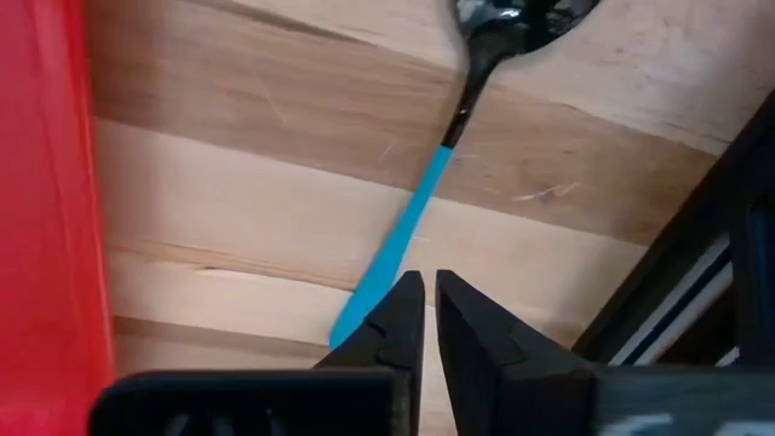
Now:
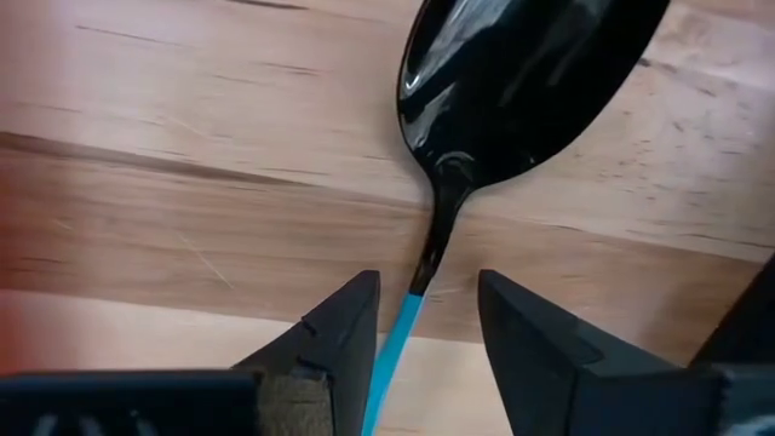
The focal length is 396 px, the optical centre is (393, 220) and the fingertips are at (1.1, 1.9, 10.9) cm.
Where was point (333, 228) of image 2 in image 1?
[385, 87]
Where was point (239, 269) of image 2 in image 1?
[301, 118]
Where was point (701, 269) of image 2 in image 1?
[670, 157]
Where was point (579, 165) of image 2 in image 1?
[585, 49]
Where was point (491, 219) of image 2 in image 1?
[509, 92]
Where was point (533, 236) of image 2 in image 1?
[541, 111]
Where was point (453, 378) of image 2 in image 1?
[464, 241]
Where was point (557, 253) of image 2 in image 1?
[558, 129]
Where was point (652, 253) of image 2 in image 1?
[631, 137]
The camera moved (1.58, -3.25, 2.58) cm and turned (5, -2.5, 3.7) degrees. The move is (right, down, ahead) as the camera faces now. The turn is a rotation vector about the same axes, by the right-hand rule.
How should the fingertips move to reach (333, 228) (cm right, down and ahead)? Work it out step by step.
Same point in image 1: (385, 87)
Lens distortion: small
With the camera's turn undone = (385, 87) rotated by (-5, 2.5, -3.7) degrees = (395, 125)
Disparity in y = 125 − 228 = -103 px
Pixels from centre = 125 − 220 = -95 px
Depth = (focal length × move down − pixels from centre × move ahead) / disparity = (396 × (-3.25) − (-95) × 2.58) / (-103) = (-1287 − (-245.1)) / (-103) = -1041.9 / (-103) = 10.1 cm
Right of the camera = (x − centre x) × depth / focal length = (333 − 393) × 10.1 / 396 = -1.5 cm
Down from the camera = (y − centre y) × depth / focal length = (228 − 220) × 10.1 / 396 = 0.2 cm
From the fingertips = (right, down, depth) − fingertips = (-1.5, 0.2, 10.1) − (1.1, 1.9, 10.9) = (-2.6, -1.7, -0.8) cm
Between the fingers? no
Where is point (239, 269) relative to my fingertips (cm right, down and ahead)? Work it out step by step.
Same point in image 1: (301, 118)
Lens distortion: small
With the camera's turn undone = (301, 118) rotated by (-5, 2.5, -3.7) degrees = (315, 160)
Disparity in y = 160 − 269 = -109 px
Pixels from centre = 160 − 220 = -60 px
Depth = (focal length × move down − pixels from centre × move ahead) / disparity = (396 × (-3.25) − (-60) × 2.58) / (-109) = (-1287 − (-154.8)) / (-109) = -1132.2 / (-109) = 10.4 cm
Right of the camera = (x − centre x) × depth / focal length = (239 − 393) × 10.4 / 396 = -4.0 cm
Down from the camera = (y − centre y) × depth / focal length = (269 − 220) × 10.4 / 396 = 1.3 cm
From the fingertips = (right, down, depth) − fingertips = (-4.0, 1.3, 10.4) − (1.1, 1.9, 10.9) = (-5.1, -0.6, -0.5) cm
Between the fingers? no
